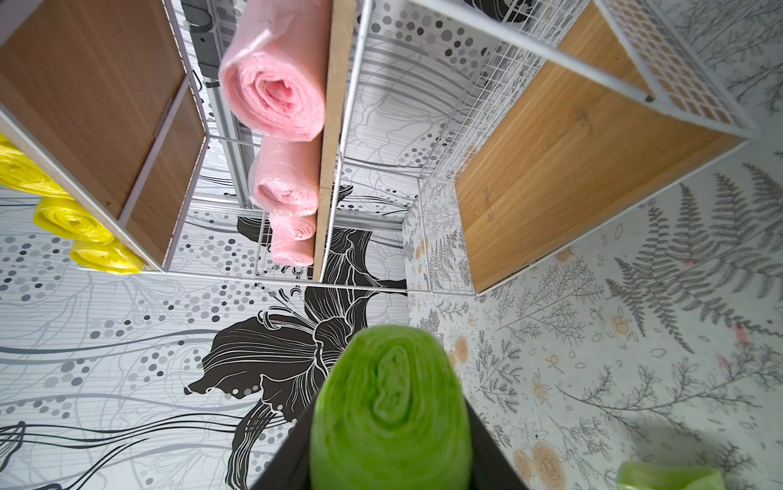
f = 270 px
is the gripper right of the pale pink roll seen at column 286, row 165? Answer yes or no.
Yes.
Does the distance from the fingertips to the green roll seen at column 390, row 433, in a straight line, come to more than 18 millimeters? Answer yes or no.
Yes.
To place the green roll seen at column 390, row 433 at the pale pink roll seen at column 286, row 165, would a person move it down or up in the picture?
Up.
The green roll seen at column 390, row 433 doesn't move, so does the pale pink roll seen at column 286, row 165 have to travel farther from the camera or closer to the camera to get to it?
Closer.
